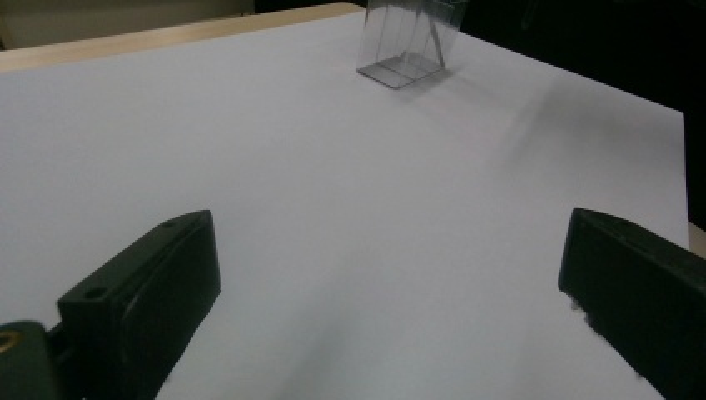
Input: The spot at (x=427, y=154) or the spot at (x=483, y=265): which one is nearer the camera?
1: the spot at (x=427, y=154) 2: the spot at (x=483, y=265)
Output: 2: the spot at (x=483, y=265)
Input: depth from camera for the spot at (x=448, y=129)
1: 36 centimetres 2: 9 centimetres 3: 18 centimetres 4: 4 centimetres
Output: 1: 36 centimetres
Input: closest to cam between the spot at (x=462, y=170) and the spot at (x=423, y=292)?
1: the spot at (x=462, y=170) 2: the spot at (x=423, y=292)
Output: 2: the spot at (x=423, y=292)
Input: what is distance of the spot at (x=388, y=144) to the camera
1: 55 centimetres 2: 31 centimetres
Output: 2: 31 centimetres
Input: What's the depth of the spot at (x=581, y=100) in this frame?
1: 81 centimetres 2: 17 centimetres 3: 48 centimetres 4: 28 centimetres
Output: 3: 48 centimetres
